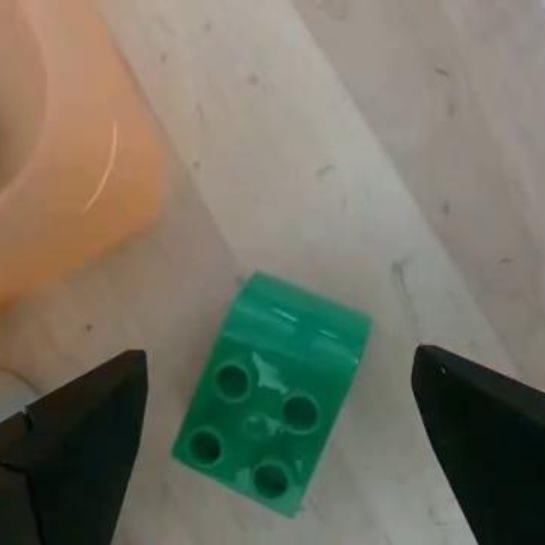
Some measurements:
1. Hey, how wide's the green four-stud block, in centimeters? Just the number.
2.9
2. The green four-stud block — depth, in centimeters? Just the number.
10.2
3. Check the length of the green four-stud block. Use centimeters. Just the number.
4.6
